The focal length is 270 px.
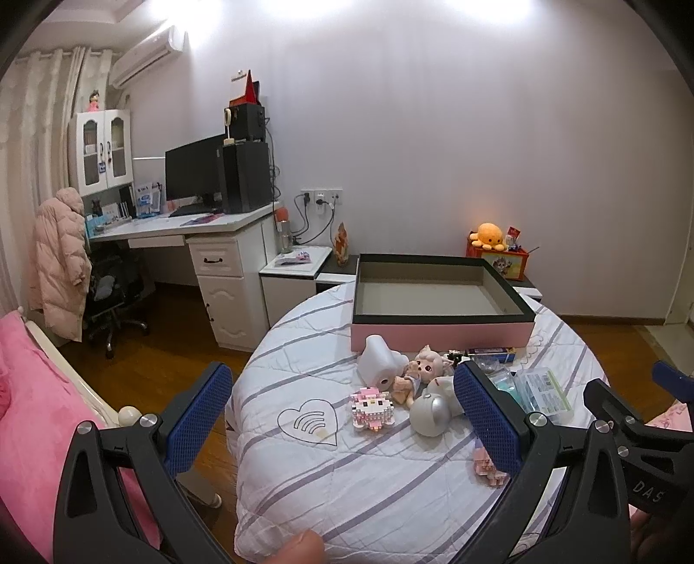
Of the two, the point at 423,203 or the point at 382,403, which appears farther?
the point at 423,203

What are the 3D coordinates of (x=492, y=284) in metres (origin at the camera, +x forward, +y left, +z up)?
(0.485, -0.310, 0.002)

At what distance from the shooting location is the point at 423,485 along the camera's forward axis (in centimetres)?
18.6

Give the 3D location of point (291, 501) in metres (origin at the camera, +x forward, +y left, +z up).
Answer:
(0.178, 0.043, -0.193)

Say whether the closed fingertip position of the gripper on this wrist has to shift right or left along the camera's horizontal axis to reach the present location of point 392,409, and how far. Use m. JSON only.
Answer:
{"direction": "right", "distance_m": 0.055}

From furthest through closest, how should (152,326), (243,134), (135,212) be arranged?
(135,212), (152,326), (243,134)

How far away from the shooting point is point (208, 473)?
0.751m

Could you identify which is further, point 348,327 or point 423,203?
point 423,203

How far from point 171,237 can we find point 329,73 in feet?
4.099

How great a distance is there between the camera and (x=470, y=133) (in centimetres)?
117.0

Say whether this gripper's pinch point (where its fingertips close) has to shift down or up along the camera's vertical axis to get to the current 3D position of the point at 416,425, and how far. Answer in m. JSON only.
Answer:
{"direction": "down", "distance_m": 0.106}

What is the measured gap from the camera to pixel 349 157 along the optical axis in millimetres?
1371

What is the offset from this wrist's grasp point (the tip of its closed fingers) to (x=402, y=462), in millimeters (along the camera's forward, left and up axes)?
(81, -60, -136)

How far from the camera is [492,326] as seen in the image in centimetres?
33.5

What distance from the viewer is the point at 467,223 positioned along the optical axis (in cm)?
139.6

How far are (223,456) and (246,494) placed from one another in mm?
884

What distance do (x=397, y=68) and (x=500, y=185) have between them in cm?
88.0

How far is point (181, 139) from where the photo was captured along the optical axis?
4.861ft

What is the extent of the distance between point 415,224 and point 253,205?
901mm

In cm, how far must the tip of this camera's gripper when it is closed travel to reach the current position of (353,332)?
23.2

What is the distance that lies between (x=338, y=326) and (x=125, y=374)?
1.574m

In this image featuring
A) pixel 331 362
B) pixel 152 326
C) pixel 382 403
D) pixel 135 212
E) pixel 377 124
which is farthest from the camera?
pixel 135 212

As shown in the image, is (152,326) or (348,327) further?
(152,326)

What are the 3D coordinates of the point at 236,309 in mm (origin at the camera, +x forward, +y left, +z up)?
(1292, 532, -121)

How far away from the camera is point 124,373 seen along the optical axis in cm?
116.5

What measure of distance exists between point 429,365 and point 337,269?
114.4cm

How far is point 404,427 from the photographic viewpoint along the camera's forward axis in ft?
0.824
